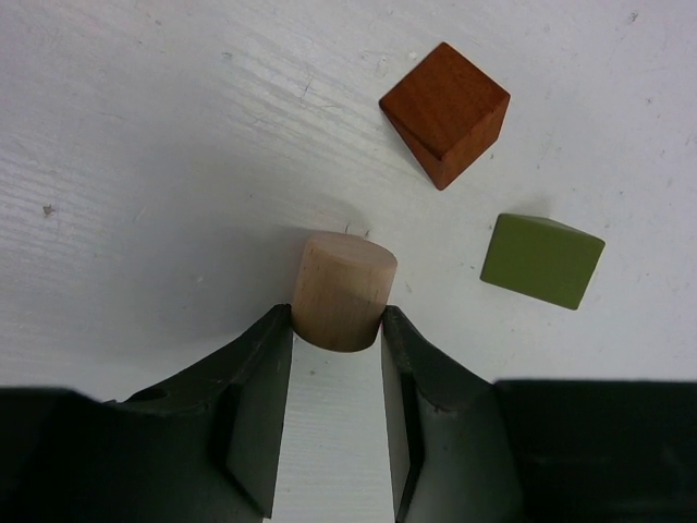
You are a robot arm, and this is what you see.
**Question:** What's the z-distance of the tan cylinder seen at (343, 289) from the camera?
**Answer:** 12.4 cm.

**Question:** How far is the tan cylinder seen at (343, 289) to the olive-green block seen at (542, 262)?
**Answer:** 8.5 cm.

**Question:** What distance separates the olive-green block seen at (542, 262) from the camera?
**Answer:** 16.2 cm.

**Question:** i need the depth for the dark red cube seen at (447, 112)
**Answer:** 12.8 cm.

